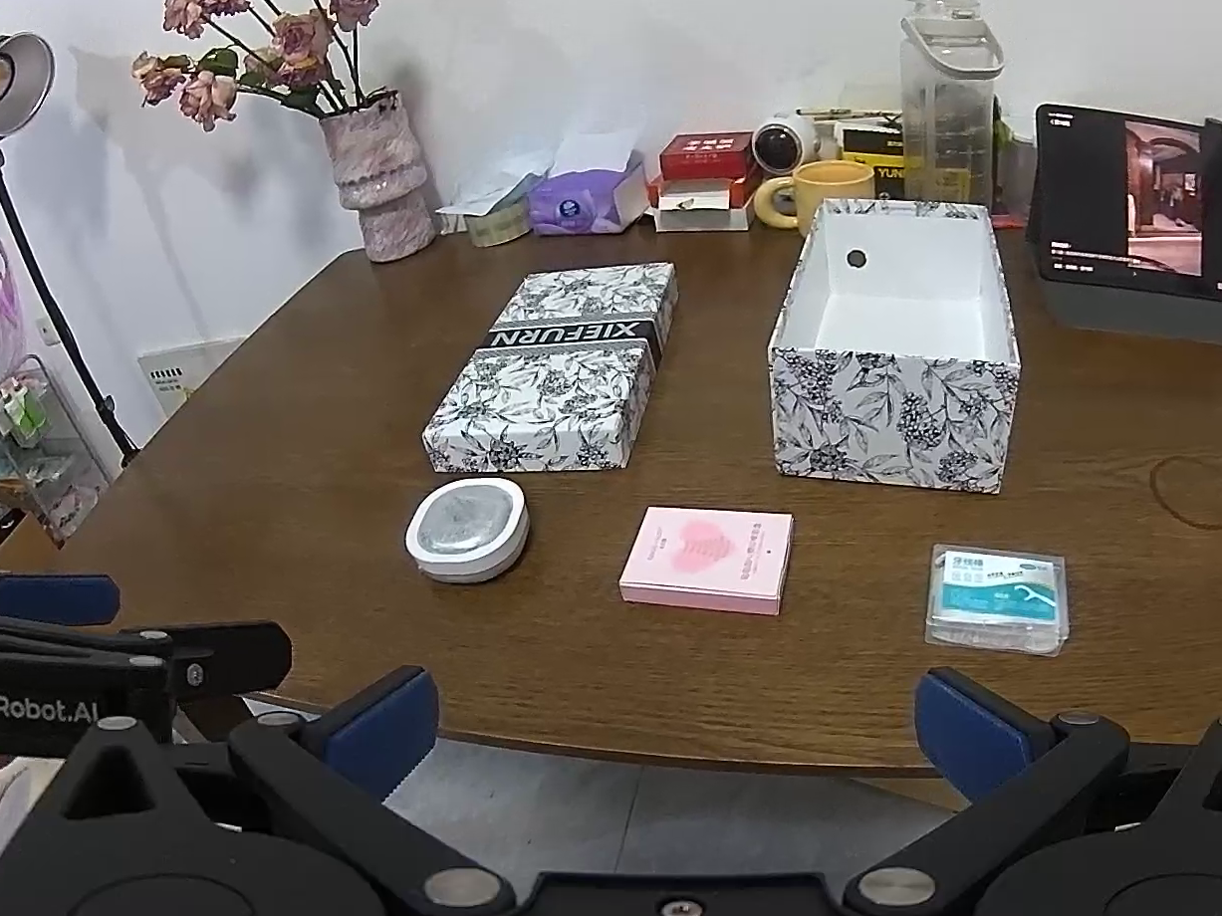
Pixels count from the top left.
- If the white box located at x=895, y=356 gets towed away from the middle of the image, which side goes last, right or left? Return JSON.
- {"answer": "left"}
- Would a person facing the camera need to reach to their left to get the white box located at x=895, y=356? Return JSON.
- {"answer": "yes"}
